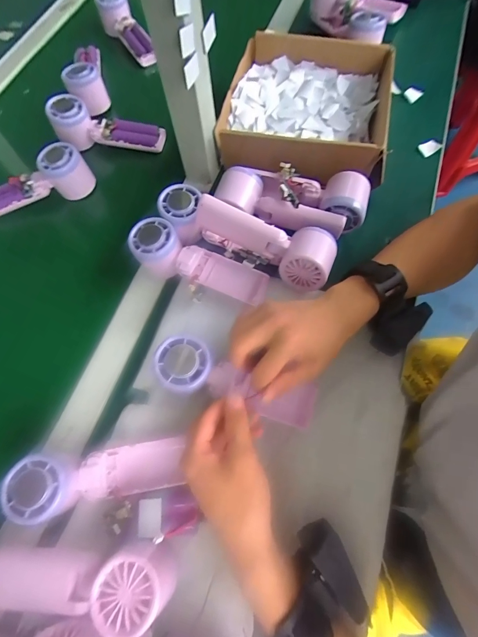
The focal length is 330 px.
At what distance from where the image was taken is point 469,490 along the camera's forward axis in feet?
0.891

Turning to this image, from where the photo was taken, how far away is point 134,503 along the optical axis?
0.988 ft

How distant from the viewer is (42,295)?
1.743ft

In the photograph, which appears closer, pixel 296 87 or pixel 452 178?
pixel 296 87

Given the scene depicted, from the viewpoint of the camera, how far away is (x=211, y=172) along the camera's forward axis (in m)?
0.455

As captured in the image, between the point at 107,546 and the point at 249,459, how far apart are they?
15.2cm

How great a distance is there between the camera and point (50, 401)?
0.565 meters

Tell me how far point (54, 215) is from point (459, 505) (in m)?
0.600

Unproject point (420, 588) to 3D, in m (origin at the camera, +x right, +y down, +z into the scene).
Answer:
(0.200, 0.298, 0.361)

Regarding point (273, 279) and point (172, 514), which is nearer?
point (172, 514)

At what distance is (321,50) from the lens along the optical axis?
0.509 meters

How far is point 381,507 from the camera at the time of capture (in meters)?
0.316

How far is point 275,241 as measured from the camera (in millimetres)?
366

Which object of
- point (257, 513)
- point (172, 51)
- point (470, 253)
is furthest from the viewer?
point (470, 253)

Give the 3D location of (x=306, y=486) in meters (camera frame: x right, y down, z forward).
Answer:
(0.066, 0.165, 0.321)

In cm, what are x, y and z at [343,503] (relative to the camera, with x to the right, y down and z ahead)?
(10.1, 17.9, 31.6)

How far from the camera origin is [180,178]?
1.677 ft

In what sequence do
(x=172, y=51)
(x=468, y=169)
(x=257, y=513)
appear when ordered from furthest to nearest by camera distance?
1. (x=468, y=169)
2. (x=172, y=51)
3. (x=257, y=513)

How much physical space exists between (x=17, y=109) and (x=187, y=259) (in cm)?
48.1

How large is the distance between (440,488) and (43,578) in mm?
355

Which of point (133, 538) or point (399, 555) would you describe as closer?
point (133, 538)

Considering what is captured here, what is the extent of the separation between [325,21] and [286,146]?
0.360 m

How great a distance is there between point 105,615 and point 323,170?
50.5cm
